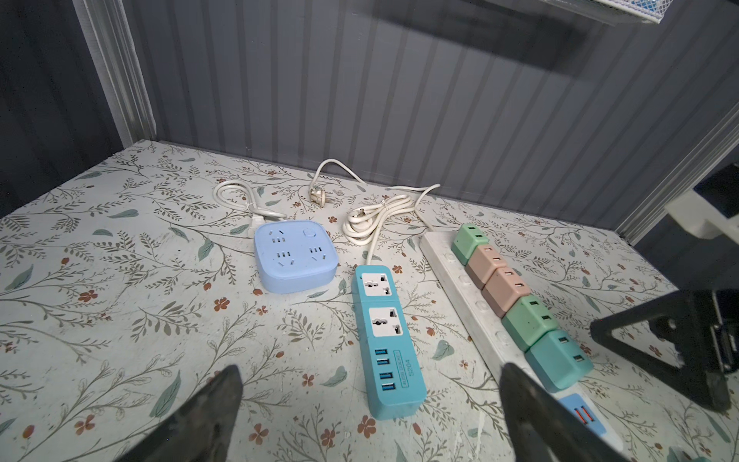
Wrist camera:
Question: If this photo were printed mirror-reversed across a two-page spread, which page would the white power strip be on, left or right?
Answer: Left

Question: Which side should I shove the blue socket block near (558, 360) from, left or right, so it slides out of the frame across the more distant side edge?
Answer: Right

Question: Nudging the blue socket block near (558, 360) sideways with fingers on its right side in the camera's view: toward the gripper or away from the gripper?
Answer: Toward the gripper

